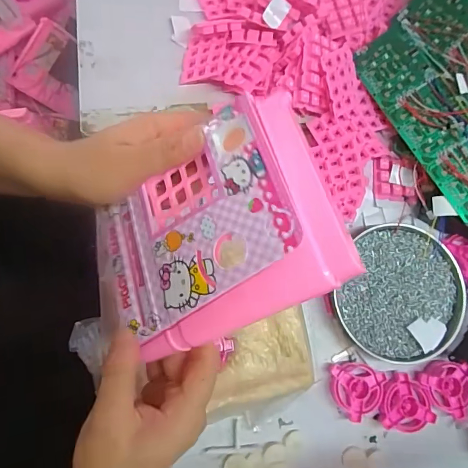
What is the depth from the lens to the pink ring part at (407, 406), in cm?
38.1
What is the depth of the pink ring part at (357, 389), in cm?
38.2
